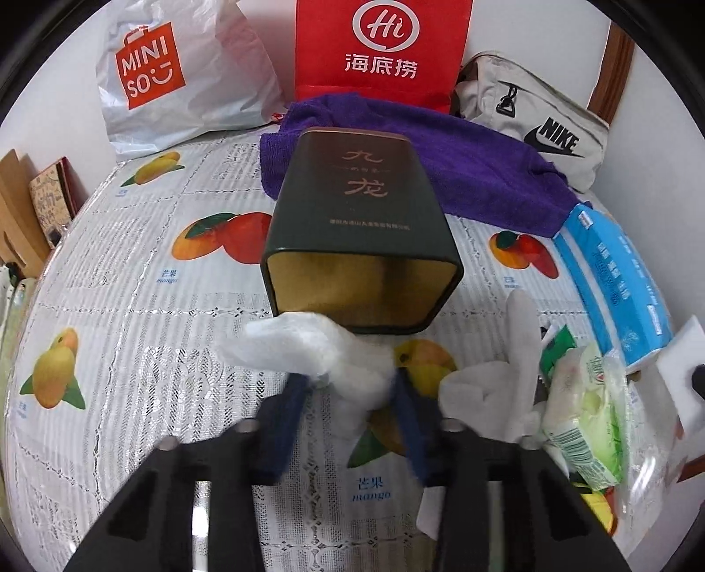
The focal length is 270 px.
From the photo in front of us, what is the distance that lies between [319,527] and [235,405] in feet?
0.233

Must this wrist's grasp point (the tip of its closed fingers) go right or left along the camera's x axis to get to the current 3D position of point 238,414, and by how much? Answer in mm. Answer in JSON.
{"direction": "left", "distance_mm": 53}

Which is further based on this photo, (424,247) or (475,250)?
(475,250)

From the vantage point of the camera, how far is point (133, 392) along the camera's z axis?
110 mm

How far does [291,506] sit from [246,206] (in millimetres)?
203

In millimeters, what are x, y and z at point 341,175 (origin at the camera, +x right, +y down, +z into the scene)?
(-3, -61, 117)

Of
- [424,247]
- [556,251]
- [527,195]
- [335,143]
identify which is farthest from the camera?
[556,251]

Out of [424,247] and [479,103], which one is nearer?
[424,247]

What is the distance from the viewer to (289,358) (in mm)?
114

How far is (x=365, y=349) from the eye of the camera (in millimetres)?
121

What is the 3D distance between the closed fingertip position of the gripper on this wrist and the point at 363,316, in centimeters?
3.1

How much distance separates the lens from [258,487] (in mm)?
97

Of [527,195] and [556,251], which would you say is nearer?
[527,195]

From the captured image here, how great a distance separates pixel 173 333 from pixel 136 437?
0.213ft

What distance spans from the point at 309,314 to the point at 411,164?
0.100 meters

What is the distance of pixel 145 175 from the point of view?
218 mm

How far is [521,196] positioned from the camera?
19.0 cm

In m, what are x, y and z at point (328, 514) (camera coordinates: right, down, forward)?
(-0.009, 0.092, 0.093)

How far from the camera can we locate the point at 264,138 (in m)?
0.162

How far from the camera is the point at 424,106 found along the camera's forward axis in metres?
0.302

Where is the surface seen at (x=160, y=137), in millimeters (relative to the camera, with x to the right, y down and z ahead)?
(-240, -216, 233)

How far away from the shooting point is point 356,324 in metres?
0.140

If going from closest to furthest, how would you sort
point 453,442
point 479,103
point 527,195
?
point 453,442
point 527,195
point 479,103

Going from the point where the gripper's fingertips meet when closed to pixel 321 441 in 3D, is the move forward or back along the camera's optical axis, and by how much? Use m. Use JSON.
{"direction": "back", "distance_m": 0.018}

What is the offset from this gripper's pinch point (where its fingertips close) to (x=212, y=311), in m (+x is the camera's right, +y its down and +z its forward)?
(-0.078, -0.031, 0.013)

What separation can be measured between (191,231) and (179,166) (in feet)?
0.417

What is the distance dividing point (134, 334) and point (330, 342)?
4.92 inches
